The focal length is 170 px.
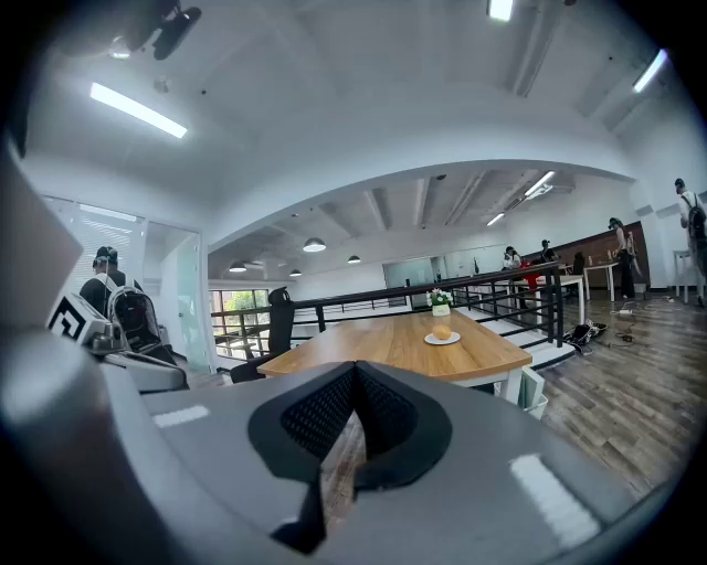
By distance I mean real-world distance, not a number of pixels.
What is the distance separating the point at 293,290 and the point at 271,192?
654.4 centimetres

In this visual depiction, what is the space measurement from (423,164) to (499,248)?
20.100ft

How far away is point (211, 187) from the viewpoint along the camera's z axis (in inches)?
90.20

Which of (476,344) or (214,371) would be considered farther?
(214,371)

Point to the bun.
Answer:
(443,330)

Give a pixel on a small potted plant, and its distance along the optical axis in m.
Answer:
[441, 301], 1.058 m

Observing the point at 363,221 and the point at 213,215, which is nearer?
the point at 213,215

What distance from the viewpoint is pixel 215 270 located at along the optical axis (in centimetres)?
462.7

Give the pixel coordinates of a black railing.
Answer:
(496,297)

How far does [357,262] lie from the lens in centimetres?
668.0

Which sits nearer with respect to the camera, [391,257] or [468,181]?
[468,181]

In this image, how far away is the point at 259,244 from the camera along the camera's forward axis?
227.73 inches

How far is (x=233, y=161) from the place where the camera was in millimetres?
2092

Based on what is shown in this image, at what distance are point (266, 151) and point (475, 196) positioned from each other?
206.78 inches

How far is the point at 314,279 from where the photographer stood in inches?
300.58

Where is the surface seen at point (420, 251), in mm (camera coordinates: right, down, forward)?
(2604, -1133, 6411)

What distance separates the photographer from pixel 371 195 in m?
4.220

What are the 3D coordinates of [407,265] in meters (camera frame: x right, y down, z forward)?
(2.134, -0.570, 6.730)

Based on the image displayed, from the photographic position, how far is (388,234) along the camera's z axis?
22.273ft

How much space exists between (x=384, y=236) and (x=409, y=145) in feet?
17.899
